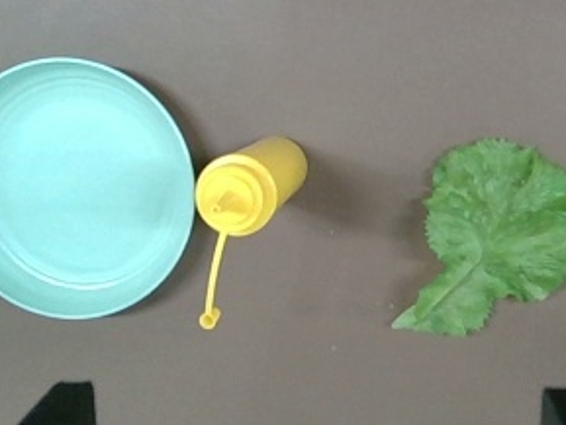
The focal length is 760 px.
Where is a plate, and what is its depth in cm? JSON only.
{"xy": [67, 179], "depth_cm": 58.3}
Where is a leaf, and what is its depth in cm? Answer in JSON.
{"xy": [502, 204], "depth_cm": 55.5}
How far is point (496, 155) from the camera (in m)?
0.556
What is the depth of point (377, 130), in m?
0.568
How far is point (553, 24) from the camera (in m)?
0.552
